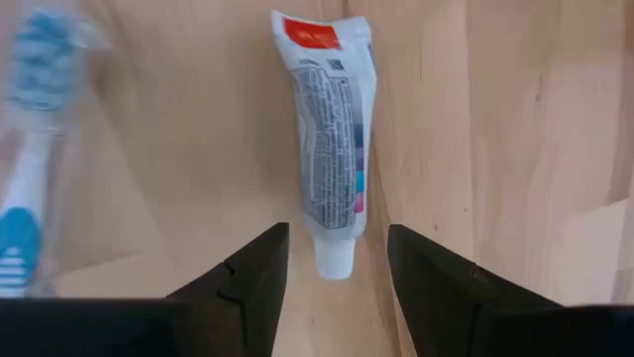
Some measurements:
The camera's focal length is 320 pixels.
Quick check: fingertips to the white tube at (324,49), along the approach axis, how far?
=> 1.9 cm
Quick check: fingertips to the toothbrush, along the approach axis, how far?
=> 0.5 cm
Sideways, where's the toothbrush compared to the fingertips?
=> left by 9.2 cm
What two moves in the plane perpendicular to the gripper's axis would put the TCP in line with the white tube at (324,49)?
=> left by 0.7 cm, up by 5.9 cm
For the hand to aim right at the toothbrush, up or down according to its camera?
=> up
